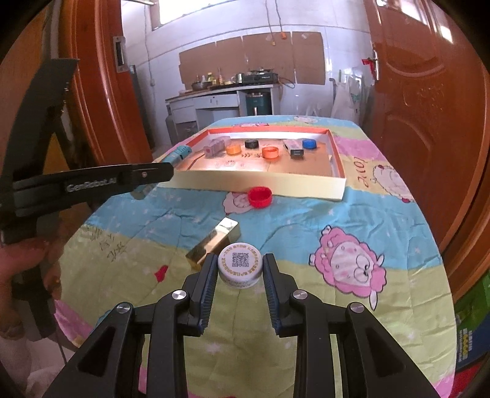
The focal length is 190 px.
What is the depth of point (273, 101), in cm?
151.9
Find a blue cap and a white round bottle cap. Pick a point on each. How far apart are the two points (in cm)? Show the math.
Blue cap: at (308, 144), depth ≈ 34.6 cm
White round bottle cap: at (239, 261), depth ≈ 11.5 cm
Gap in the image plane ≈ 21.3 cm
Depth gap = 34.6 - 11.5 = 23.1 cm
Distance = √(gap in the image plane² + depth gap²) = √(21.3² + 23.1²) = 31.4 cm
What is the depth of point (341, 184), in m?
0.20
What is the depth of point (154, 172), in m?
0.15
